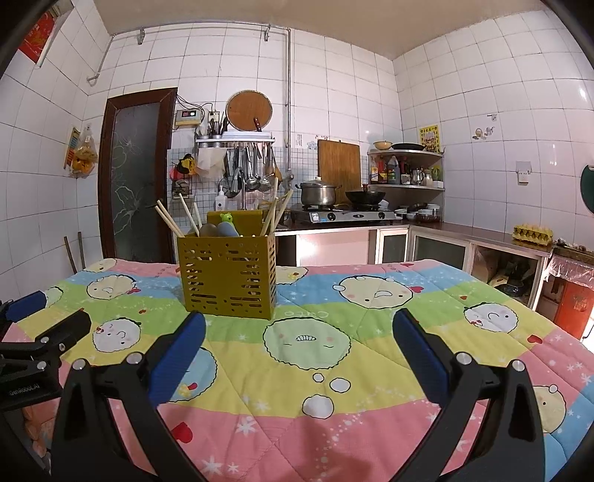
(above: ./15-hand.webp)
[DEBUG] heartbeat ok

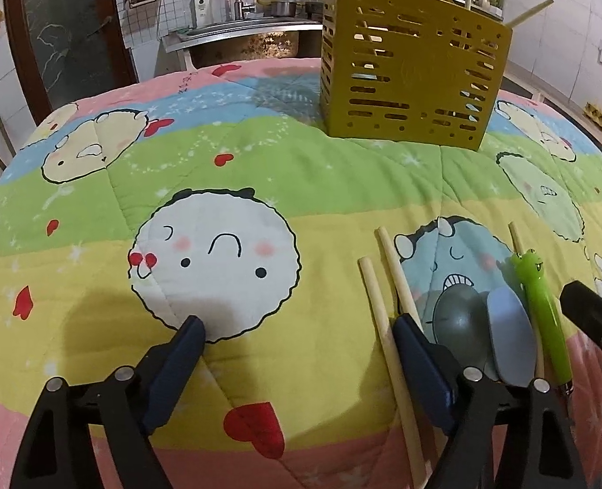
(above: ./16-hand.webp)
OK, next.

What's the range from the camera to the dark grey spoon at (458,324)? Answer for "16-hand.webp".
Roughly 10 cm from the viewpoint.
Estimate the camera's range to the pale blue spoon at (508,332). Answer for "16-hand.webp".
Approximately 10 cm.
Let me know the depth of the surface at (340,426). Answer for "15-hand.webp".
About 14 cm.
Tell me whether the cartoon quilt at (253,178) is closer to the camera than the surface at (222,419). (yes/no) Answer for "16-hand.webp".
no
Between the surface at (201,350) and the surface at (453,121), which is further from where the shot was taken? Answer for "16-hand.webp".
My answer is the surface at (453,121).
